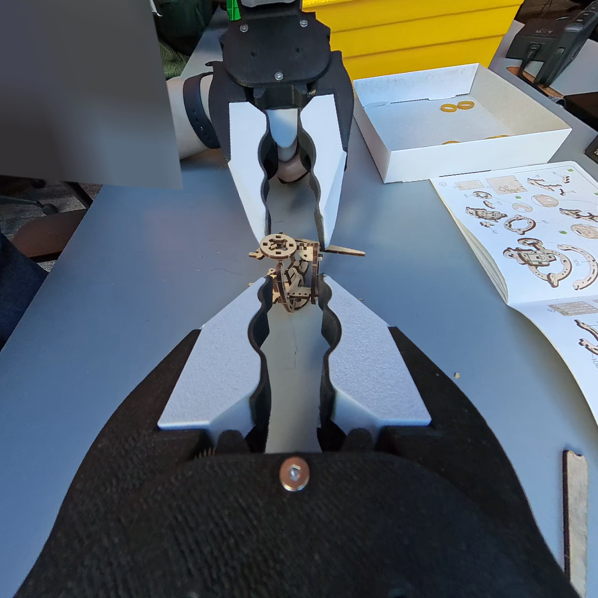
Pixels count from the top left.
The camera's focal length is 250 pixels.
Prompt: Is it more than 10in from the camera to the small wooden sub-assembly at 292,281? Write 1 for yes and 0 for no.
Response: 0

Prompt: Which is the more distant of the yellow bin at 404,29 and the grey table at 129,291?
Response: yellow bin

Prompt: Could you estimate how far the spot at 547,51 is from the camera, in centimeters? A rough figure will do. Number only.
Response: 39

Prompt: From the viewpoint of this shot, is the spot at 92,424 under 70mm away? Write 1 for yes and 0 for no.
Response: 0

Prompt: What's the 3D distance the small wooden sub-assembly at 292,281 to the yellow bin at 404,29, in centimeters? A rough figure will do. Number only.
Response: 38

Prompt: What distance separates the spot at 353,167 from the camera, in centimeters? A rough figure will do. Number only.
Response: 28

